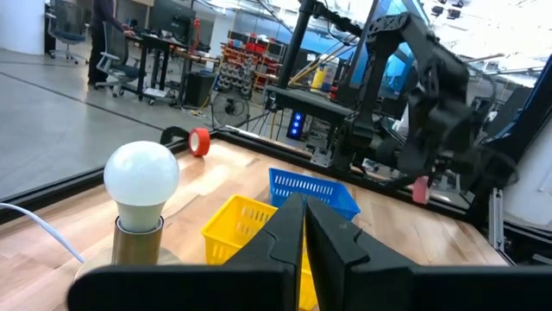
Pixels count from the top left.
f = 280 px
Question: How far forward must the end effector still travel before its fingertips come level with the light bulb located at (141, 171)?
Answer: About 9.6 cm.

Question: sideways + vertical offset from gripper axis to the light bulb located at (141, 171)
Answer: Left by 11.3 cm, down by 2.5 cm.

